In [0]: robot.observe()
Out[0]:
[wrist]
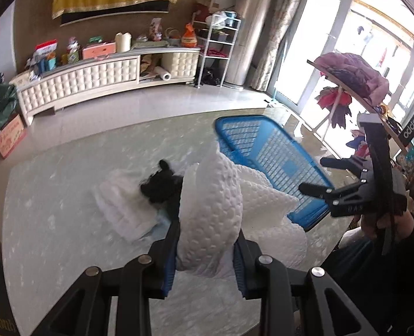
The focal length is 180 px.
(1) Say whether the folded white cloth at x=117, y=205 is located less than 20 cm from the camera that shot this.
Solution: no
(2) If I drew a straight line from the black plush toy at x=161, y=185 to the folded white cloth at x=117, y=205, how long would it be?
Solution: About 9.4 cm, straight-line.
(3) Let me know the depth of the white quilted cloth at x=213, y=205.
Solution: 9.2 cm.
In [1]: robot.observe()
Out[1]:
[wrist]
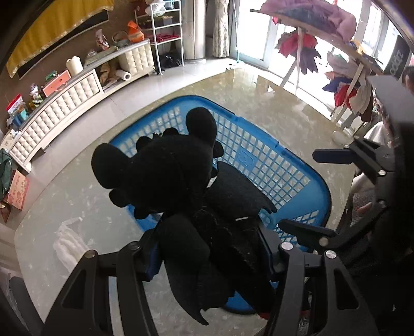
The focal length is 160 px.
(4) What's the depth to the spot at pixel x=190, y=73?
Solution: Depth: 137.6 cm.
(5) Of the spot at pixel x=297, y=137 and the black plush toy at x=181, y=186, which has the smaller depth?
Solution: The black plush toy at x=181, y=186 is closest.
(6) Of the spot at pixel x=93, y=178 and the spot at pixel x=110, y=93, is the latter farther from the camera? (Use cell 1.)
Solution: yes
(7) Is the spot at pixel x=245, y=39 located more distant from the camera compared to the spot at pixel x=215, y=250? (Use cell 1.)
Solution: yes
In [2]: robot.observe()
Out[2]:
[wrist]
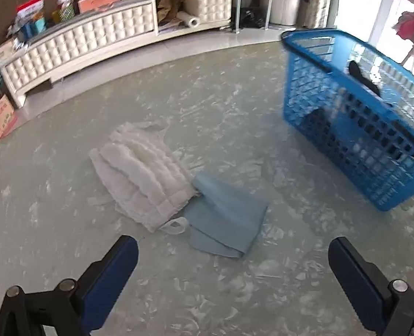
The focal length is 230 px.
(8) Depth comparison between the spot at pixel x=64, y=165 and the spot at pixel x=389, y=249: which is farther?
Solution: It's the spot at pixel x=64, y=165.
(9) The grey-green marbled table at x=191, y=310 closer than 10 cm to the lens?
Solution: no
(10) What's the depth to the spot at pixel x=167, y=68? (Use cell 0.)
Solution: Estimated at 154.1 cm.
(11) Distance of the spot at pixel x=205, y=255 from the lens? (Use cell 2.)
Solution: I'd say 21.5 cm.
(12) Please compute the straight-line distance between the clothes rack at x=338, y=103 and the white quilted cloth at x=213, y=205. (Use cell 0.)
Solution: Just about 109.3 cm.
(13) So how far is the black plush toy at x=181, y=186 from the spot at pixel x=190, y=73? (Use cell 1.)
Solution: My estimate is 164.7 cm.
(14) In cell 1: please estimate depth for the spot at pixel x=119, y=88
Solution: Its depth is about 117.6 cm.
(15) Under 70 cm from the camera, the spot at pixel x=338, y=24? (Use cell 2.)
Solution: no
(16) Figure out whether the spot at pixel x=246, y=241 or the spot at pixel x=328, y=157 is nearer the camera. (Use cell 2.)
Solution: The spot at pixel x=246, y=241 is the nearer one.
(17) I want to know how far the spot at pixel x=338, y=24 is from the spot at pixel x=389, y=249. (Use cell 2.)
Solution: I'd say 218.5 cm.
